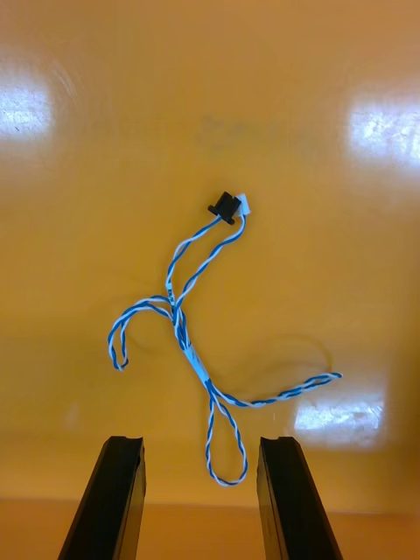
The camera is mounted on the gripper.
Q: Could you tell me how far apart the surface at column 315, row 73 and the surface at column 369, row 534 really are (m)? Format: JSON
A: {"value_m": 0.240}
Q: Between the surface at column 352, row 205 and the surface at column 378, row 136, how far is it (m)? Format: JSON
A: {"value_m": 0.029}
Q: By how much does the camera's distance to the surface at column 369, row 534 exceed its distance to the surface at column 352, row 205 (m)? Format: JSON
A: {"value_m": 0.047}
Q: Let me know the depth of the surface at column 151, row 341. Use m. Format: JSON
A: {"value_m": 0.167}
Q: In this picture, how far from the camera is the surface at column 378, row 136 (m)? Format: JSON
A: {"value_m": 0.140}
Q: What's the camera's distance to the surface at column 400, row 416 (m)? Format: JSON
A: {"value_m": 0.183}
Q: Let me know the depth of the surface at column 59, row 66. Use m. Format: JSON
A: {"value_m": 0.131}
